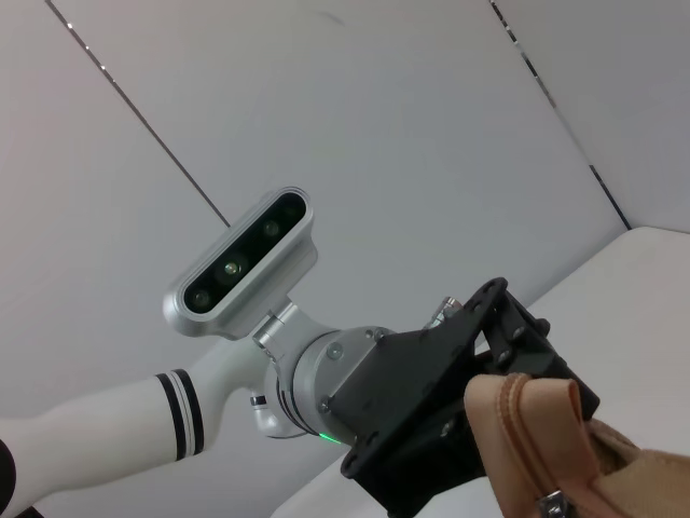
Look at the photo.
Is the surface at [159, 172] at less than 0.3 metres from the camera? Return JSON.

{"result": false}

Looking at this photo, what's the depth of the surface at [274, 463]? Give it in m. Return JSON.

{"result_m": 0.837}

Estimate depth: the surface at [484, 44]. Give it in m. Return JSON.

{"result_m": 0.794}

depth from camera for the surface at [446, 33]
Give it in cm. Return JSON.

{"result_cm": 78.2}

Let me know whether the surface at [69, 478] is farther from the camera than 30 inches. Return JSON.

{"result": false}

